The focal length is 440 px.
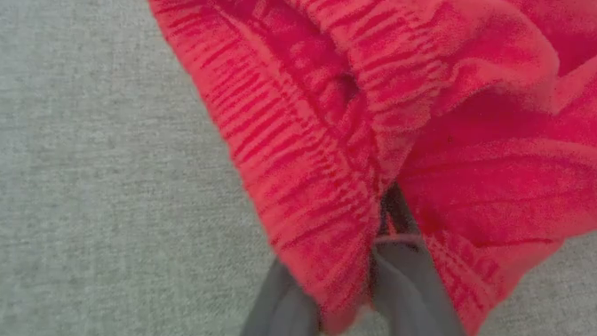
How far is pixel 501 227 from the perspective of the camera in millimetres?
126

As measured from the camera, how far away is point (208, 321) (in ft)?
0.410

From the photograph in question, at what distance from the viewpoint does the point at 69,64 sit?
160 millimetres

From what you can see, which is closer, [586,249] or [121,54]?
[586,249]

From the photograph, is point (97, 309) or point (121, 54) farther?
point (121, 54)

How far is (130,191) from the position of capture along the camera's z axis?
0.456 ft

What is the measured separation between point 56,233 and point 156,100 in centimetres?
5.0

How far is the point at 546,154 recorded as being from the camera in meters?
0.129

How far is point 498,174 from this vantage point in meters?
0.130

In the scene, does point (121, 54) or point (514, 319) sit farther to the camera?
point (121, 54)

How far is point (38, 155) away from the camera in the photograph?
0.469 feet

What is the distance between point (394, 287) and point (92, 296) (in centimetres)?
8.9

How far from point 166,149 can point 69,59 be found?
0.169 feet

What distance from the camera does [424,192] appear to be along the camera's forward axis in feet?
0.427

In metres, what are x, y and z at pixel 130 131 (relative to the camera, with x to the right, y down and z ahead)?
(-0.053, -0.012, 0.148)

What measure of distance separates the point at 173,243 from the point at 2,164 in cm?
5.6

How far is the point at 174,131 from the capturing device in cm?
14.9

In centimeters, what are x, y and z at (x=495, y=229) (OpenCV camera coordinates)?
(5.8, 1.9, 12.6)

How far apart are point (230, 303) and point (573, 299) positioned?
4.20 inches

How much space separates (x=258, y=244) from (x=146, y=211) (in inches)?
1.34

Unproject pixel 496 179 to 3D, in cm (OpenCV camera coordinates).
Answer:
(6.1, 0.4, 13.0)
